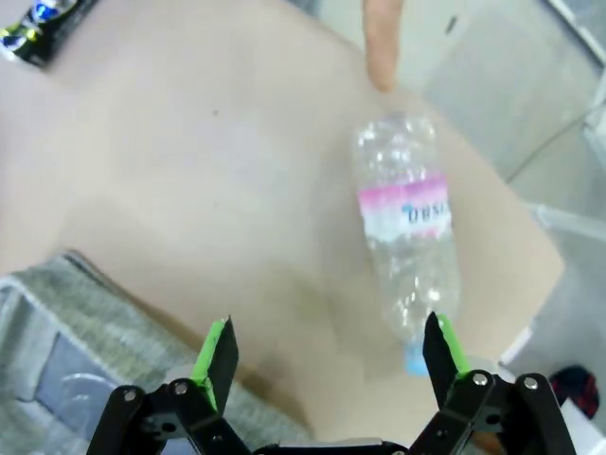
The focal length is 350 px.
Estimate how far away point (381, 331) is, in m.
0.25
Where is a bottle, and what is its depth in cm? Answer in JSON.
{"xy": [402, 190], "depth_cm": 18.7}
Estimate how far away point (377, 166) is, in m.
0.20
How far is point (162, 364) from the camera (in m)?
0.21
